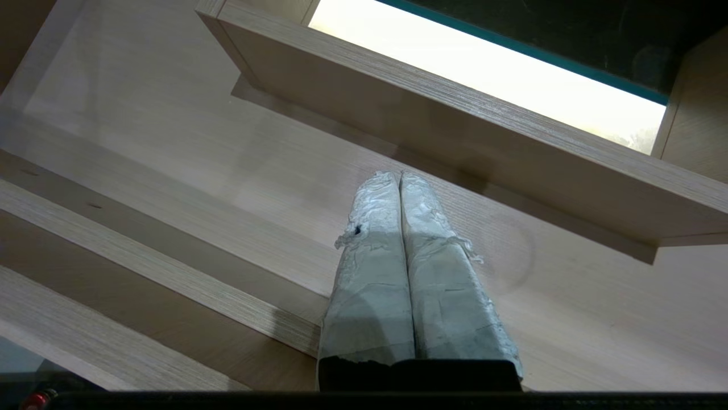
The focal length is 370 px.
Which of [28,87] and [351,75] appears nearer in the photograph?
[351,75]

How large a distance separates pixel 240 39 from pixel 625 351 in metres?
0.39

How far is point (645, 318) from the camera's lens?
302 millimetres

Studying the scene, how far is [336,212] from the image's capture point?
0.32 metres

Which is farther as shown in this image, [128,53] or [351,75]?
[128,53]

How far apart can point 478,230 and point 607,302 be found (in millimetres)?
121

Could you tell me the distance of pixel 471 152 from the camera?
0.930 feet

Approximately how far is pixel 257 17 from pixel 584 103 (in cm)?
28.6

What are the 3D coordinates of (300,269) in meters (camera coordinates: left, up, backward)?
(0.056, -0.055, -0.316)

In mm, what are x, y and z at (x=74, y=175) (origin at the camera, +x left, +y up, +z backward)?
(265, 27, -334)

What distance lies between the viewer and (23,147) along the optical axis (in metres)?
0.34

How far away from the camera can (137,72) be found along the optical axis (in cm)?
34.6

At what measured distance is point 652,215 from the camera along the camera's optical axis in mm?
254

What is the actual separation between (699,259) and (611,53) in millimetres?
196

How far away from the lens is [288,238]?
0.32 metres

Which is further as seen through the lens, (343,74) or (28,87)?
(28,87)

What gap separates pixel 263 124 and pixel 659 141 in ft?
1.16

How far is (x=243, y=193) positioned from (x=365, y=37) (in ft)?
0.61

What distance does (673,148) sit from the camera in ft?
1.06

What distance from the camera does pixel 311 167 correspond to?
0.33 m

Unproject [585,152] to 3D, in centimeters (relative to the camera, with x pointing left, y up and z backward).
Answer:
(-13.2, 3.2, -22.0)
